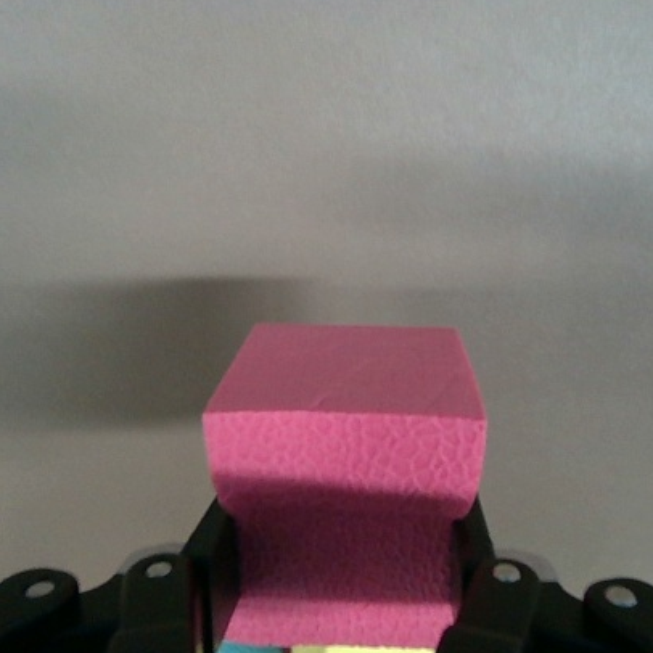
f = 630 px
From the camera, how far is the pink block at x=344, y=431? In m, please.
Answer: 0.128 meters
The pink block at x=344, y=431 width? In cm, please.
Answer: 5.6 centimeters
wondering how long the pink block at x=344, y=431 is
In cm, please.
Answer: 7.9 centimeters
